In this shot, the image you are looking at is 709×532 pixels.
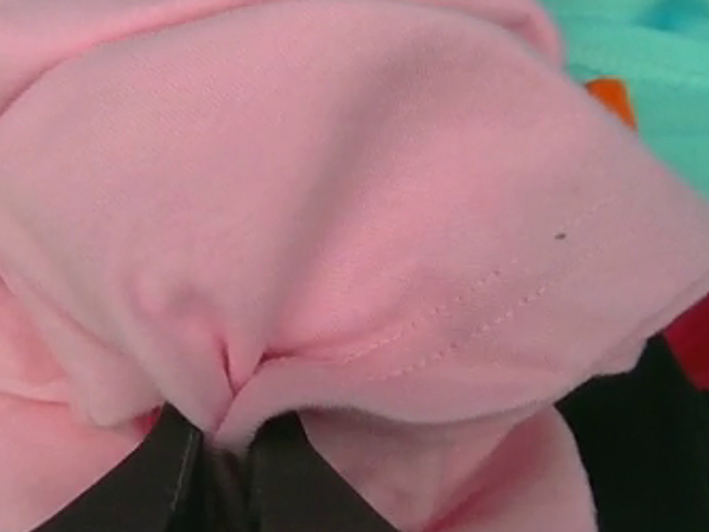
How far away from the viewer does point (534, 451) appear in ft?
0.443

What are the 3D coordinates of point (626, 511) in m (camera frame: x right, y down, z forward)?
(0.053, 0.049, 0.170)

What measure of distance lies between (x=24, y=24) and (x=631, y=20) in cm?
16.8

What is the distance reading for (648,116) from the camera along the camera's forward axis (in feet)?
0.770

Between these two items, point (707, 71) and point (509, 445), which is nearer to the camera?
point (509, 445)

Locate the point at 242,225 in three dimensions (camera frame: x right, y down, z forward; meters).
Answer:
(-0.017, -0.006, 0.123)

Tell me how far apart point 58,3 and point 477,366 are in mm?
99

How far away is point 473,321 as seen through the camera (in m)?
0.126

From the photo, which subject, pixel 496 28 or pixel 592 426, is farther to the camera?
pixel 592 426

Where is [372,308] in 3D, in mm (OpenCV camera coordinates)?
(2, 6, 125)

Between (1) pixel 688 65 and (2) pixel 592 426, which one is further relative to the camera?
(1) pixel 688 65

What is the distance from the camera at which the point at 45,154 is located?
128 mm

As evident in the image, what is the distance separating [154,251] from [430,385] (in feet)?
0.148

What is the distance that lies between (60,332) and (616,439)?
111mm

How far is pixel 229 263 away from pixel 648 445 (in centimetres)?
10.0

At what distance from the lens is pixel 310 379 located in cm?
12.0

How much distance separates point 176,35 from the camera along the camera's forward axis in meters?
0.132

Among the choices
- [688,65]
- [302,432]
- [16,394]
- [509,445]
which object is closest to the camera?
[302,432]

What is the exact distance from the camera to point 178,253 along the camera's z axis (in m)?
0.123

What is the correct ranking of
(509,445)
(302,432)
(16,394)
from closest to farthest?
(302,432) → (509,445) → (16,394)

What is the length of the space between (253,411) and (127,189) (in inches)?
1.55

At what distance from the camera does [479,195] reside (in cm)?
13.1

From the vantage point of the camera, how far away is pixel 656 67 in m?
0.238
